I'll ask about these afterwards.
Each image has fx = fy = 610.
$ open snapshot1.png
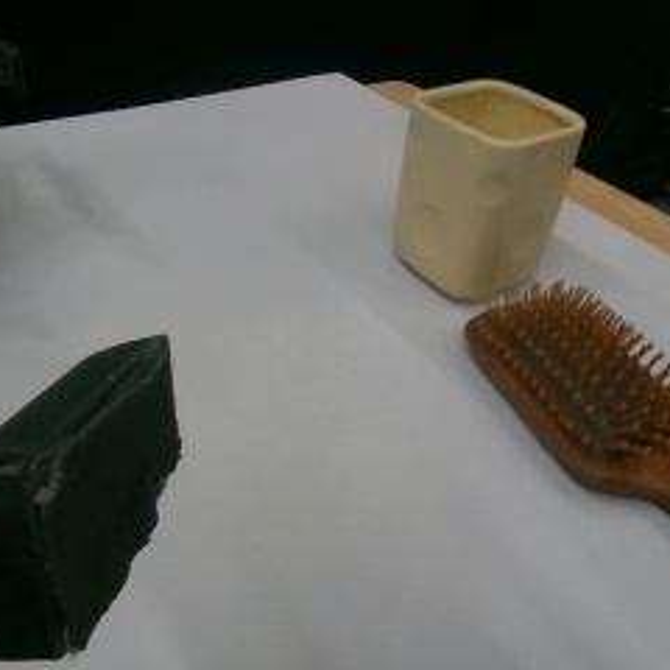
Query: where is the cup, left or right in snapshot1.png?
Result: right
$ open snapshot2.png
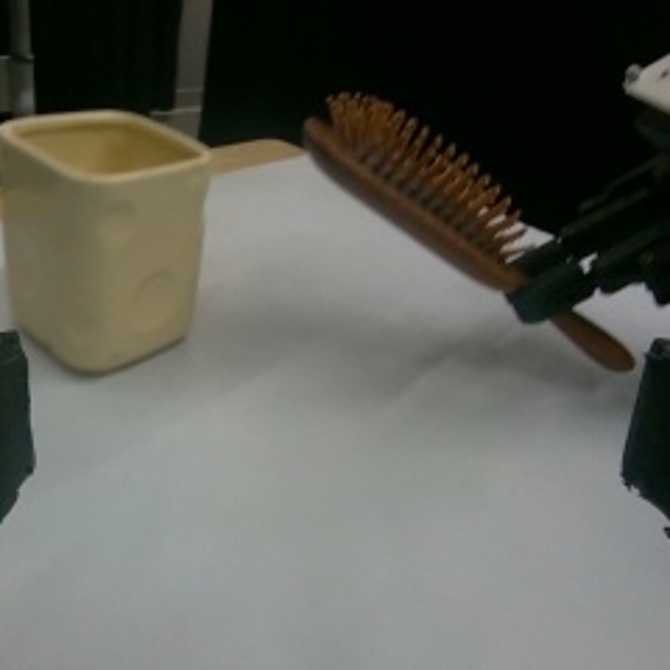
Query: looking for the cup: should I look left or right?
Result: left
